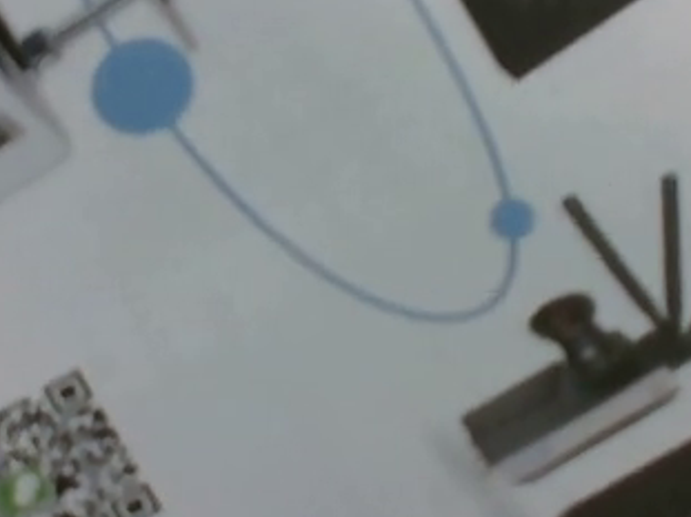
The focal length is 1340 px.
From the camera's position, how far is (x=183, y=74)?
5.64 inches

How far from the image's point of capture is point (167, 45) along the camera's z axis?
0.144 meters

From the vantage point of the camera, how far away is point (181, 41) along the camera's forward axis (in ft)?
0.473

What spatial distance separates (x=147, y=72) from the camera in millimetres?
144
